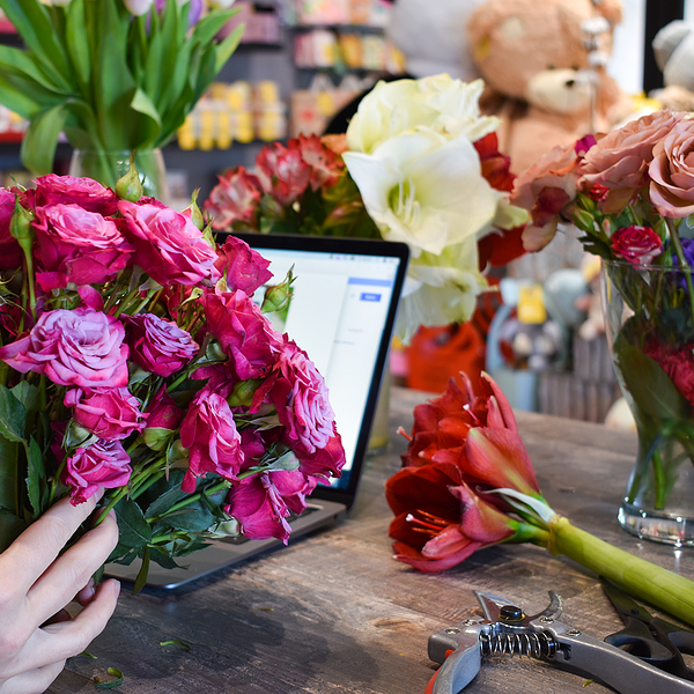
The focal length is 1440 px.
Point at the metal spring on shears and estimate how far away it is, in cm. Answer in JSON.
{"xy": [518, 643], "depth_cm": 79.8}
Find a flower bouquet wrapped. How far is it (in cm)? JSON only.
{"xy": [80, 362], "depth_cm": 69.6}
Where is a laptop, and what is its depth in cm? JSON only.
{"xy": [329, 339], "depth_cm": 106.8}
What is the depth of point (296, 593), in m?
0.899
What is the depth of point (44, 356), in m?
0.694
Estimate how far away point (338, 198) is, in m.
1.134
